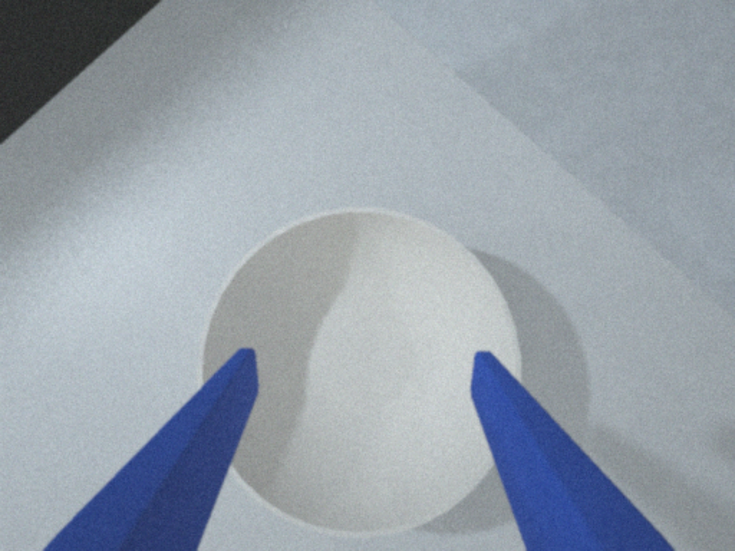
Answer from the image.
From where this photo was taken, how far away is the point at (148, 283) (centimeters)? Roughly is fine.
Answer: 27 centimeters
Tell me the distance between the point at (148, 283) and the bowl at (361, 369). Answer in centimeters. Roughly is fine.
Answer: 16 centimeters
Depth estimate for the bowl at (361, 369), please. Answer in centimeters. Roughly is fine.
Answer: 26 centimeters
